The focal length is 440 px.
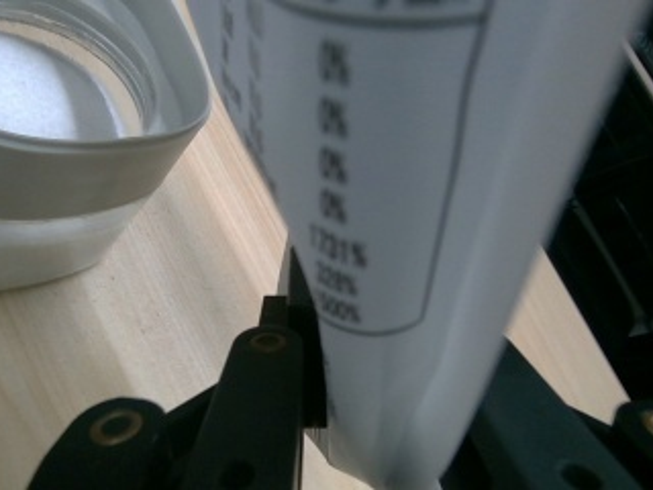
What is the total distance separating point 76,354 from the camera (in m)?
0.172

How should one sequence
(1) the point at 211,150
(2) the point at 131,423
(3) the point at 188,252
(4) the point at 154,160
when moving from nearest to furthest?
(2) the point at 131,423 → (4) the point at 154,160 → (3) the point at 188,252 → (1) the point at 211,150

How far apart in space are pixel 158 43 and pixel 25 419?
13.9 cm

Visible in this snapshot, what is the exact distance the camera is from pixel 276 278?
252mm

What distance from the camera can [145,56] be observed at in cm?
14.1

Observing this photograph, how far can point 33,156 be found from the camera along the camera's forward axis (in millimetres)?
96

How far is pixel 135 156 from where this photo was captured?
0.383 ft

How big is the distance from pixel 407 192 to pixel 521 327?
1.393ft

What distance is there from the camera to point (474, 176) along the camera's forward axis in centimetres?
4.3

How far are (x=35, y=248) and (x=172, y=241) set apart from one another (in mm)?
73

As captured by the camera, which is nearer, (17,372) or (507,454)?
(507,454)

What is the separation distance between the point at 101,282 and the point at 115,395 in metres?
0.048

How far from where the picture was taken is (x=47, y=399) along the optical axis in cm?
16.0

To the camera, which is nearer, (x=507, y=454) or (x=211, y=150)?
(x=507, y=454)

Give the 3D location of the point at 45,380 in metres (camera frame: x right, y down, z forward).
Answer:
(-0.106, 0.051, 0.162)

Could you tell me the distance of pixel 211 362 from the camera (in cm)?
20.8

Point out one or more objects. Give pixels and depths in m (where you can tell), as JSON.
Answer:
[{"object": "grey collar", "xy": [31, 154], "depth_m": 0.095}, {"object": "printed nutrition panel", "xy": [368, 174]}]

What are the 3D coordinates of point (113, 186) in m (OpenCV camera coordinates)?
(-0.062, -0.017, 0.125)
